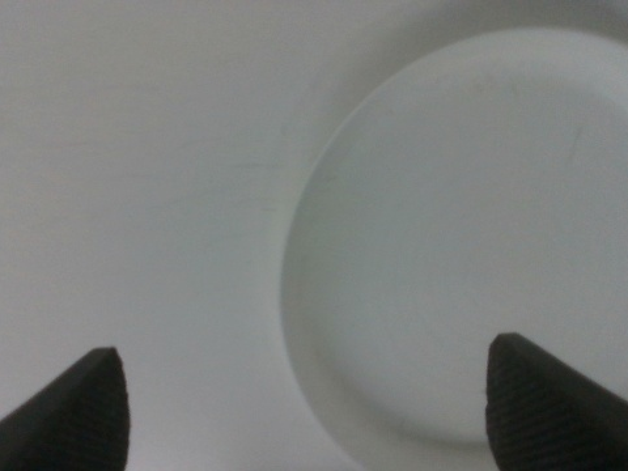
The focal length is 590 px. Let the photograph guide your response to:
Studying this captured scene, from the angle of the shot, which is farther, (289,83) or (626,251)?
(626,251)

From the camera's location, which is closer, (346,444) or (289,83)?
(289,83)

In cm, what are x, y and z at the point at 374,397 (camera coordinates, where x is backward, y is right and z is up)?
(-22.2, 2.3, -6.0)

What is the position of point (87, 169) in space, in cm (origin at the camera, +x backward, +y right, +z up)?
(-19.7, -7.6, 2.2)

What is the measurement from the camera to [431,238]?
0.215 metres

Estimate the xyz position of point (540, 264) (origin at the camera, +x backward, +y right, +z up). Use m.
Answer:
(-0.222, 0.084, -0.011)

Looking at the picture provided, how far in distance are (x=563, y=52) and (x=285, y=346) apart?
140 mm

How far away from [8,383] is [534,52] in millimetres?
215

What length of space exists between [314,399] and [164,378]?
55mm

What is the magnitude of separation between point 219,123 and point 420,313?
0.326 ft

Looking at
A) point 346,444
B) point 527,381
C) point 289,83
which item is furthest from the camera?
point 346,444

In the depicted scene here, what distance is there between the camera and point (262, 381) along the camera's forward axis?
215 millimetres

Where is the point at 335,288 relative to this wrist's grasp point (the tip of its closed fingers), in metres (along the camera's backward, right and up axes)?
(-0.095, 0.007, 0.010)

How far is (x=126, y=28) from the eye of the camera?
193 mm

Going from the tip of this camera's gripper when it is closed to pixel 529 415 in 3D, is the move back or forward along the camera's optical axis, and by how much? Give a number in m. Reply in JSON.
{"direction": "back", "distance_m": 0.018}

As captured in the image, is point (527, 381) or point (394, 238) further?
point (394, 238)

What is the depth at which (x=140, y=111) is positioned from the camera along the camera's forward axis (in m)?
0.197

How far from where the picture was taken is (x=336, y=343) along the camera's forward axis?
217 mm

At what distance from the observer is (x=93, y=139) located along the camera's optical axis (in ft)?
0.644

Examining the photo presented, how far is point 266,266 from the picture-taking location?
21.0cm

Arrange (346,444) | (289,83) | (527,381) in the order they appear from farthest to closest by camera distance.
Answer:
(346,444), (289,83), (527,381)

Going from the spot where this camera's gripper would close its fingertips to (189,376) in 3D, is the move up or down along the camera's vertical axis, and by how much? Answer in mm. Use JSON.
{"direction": "down", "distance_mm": 21}

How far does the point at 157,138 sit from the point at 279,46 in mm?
51

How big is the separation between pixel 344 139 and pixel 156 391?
0.112 meters

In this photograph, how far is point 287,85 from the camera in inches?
7.93

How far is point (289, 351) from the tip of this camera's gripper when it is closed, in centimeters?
9.4

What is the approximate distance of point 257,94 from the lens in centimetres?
20.1
